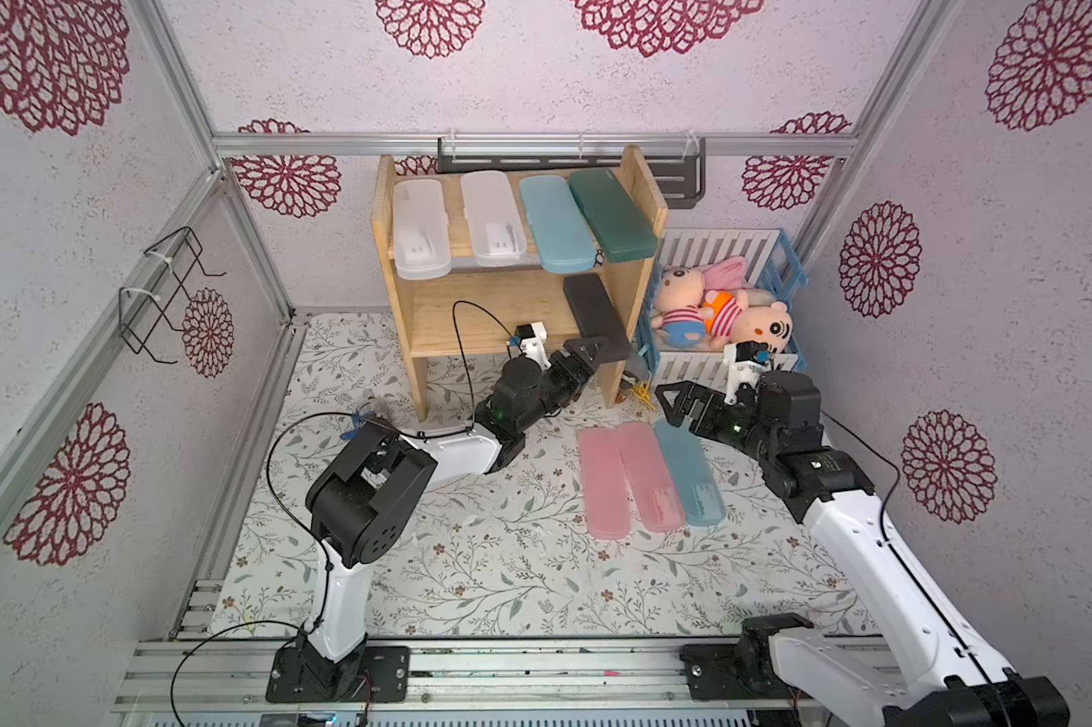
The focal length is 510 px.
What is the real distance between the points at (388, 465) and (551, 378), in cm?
31.5
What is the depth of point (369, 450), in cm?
54.4
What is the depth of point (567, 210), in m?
0.752
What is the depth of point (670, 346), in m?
1.089
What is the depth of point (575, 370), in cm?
77.8
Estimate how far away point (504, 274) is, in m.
1.011
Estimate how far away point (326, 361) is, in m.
1.146
